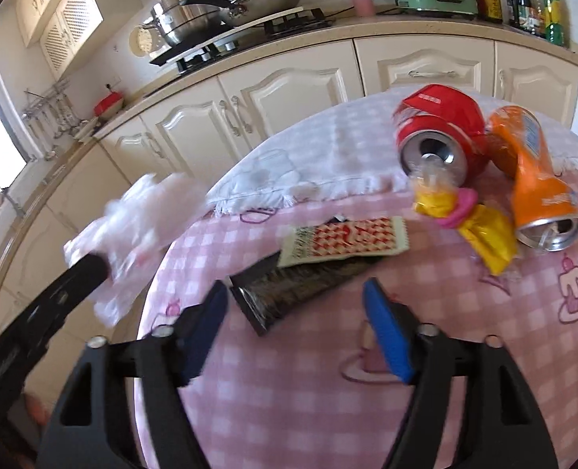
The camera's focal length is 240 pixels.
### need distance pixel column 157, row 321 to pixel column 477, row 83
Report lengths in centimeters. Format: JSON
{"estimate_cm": 82.7}

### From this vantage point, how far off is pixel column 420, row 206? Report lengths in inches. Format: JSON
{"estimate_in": 6.0}

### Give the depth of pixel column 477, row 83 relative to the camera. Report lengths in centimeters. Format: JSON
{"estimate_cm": 42.4}

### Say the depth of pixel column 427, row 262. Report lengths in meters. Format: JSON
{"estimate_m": 0.135}

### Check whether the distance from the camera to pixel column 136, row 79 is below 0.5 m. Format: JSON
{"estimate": false}

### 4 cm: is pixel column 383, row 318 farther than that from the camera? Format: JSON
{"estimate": true}

